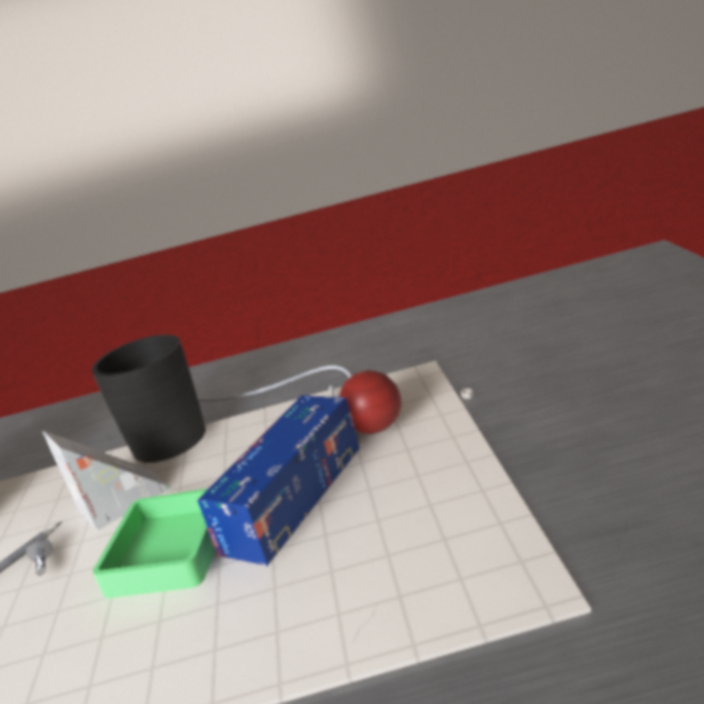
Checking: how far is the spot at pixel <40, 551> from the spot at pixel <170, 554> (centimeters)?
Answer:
11.5
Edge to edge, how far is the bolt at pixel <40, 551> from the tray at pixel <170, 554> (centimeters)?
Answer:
5.6
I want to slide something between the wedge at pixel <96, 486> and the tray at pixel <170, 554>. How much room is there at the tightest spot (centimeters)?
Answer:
2.7
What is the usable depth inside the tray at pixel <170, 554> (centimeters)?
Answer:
1.8
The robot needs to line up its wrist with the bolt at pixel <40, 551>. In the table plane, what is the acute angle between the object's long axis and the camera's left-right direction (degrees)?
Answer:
65
